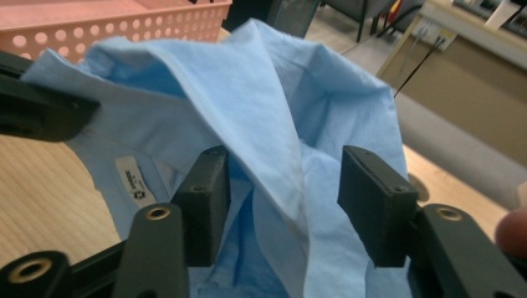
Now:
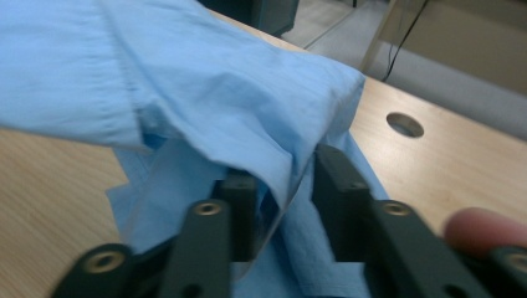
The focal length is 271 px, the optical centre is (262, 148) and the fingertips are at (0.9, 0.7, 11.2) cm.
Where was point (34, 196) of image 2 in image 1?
[35, 227]
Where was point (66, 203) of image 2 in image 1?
[69, 239]
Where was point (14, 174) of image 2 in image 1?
[15, 197]
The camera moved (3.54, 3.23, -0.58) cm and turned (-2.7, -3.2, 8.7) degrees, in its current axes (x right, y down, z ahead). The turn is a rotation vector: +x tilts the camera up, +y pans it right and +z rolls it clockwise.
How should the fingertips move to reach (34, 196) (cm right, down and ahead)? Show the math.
Same point in image 1: (35, 227)
Lens distortion: small
With the camera's turn undone = (35, 227) rotated by (2.7, 3.2, -8.7) degrees = (75, 241)
Parallax in y = 241 - 196 = 45 px
Pixels from centre = 241 - 148 = 93 px
Depth = (focal length * move down - pixels from centre * move ahead) / parallax = (271 * 3.23 - 93 * (-0.58)) / 45 = (875.33 - (-53.94)) / 45 = 929.27 / 45 = 20.7 cm
Right of the camera ≈ -17.7 cm
Down from the camera ≈ 3.7 cm
Offset = (right, down, depth) - fingertips = (-17.7, 3.7, 20.7) - (0.9, 0.7, 11.2) = (-18.6, 3.0, 9.5) cm
Would closing now pinch that exact spot? no
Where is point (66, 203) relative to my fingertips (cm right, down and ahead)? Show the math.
Same point in image 1: (69, 239)
Lens distortion: small
With the camera's turn undone = (69, 239) rotated by (2.7, 3.2, -8.7) degrees = (108, 248)
Parallax in y = 248 - 203 = 45 px
Pixels from centre = 248 - 148 = 100 px
Depth = (focal length * move down - pixels from centre * move ahead) / parallax = (271 * 3.23 - 100 * (-0.58)) / 45 = (875.33 - (-58)) / 45 = 933.33 / 45 = 20.7 cm
Right of the camera ≈ -15.2 cm
Down from the camera ≈ 4.2 cm
Offset = (right, down, depth) - fingertips = (-15.2, 4.2, 20.7) - (0.9, 0.7, 11.2) = (-16.1, 3.5, 9.5) cm
Would closing now pinch that exact spot? no
